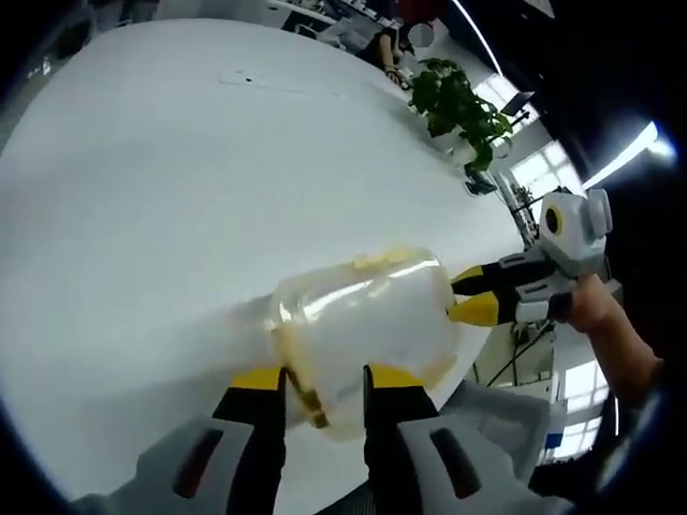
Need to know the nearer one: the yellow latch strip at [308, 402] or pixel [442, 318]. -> yellow latch strip at [308, 402]
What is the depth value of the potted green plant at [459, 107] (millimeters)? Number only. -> 453
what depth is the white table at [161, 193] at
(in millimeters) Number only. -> 157
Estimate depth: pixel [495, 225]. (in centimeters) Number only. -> 70.7
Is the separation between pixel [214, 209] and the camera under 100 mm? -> No.
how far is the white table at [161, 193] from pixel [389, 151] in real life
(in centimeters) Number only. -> 39.7
